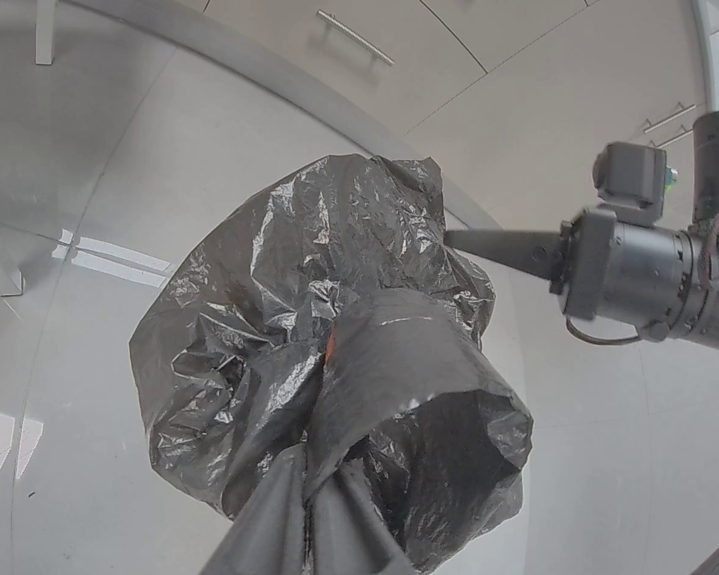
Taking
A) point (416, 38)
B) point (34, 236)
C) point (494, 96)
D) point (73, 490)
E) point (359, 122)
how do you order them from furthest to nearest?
point (359, 122)
point (494, 96)
point (416, 38)
point (34, 236)
point (73, 490)

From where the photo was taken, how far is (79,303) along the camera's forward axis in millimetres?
258

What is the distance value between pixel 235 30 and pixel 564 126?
0.68 m

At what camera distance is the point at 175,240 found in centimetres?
36.1

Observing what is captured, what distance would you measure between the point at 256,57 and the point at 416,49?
0.977ft

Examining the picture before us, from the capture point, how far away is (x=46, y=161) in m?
0.26

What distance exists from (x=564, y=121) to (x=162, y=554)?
987mm

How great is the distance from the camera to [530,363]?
3.433ft

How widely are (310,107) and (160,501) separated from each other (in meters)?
0.75

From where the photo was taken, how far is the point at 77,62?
301 millimetres

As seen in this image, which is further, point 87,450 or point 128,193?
point 128,193

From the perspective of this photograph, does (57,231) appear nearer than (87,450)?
No

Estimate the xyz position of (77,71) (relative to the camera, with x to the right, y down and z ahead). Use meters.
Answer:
(-0.420, -0.346, 0.300)

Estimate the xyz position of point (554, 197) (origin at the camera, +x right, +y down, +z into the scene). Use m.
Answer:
(0.549, -0.247, 0.806)

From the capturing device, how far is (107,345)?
0.885 feet

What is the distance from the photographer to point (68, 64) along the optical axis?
0.951 ft

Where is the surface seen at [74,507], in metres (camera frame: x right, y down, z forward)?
(-0.274, 0.227, 0.189)

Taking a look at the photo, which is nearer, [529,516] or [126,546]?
[126,546]

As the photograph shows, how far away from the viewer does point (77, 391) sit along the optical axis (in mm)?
232

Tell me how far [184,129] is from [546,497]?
1342 mm

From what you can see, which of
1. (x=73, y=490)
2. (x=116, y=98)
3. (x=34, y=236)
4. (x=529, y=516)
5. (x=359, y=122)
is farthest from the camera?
(x=529, y=516)

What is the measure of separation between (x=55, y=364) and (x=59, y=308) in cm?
6.3

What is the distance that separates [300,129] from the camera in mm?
611
